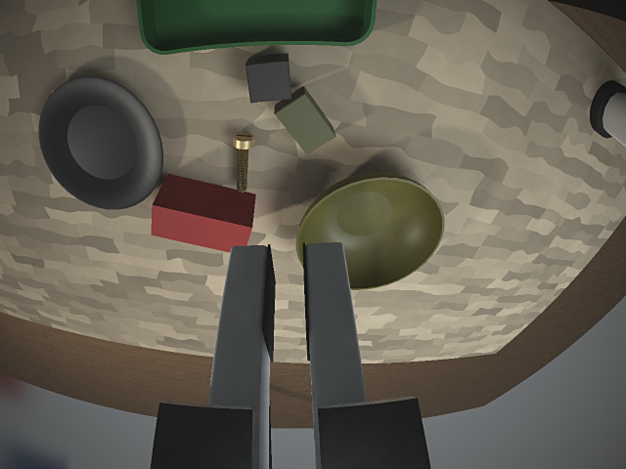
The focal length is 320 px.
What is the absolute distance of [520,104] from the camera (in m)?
0.306

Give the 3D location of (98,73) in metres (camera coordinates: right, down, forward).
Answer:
(-0.226, -0.170, 0.248)

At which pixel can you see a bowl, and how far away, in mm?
[376,227], 421 mm

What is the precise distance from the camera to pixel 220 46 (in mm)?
227

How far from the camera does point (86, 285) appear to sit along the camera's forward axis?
1.542ft

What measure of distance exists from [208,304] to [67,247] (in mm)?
265

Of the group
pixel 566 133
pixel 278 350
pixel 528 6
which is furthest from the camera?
pixel 278 350

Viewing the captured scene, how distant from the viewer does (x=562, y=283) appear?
0.605 m

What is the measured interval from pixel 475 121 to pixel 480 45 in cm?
9.4

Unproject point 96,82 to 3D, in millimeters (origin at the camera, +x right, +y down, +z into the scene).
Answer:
(-220, -154, 241)

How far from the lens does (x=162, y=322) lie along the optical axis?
1.824 feet

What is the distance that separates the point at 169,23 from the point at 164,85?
0.066m

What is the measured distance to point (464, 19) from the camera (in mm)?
242

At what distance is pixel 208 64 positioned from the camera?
26.5 centimetres

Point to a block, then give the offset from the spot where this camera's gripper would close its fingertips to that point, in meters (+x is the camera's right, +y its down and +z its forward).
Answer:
[268, 77], offset (-0.030, -0.146, 0.139)

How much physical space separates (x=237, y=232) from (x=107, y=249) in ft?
0.827

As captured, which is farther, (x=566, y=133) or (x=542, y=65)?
(x=566, y=133)

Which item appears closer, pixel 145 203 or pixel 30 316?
pixel 145 203

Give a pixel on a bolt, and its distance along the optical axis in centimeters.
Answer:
(243,147), 30.7 centimeters

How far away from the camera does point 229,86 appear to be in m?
0.283

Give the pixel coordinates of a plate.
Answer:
[101,143]
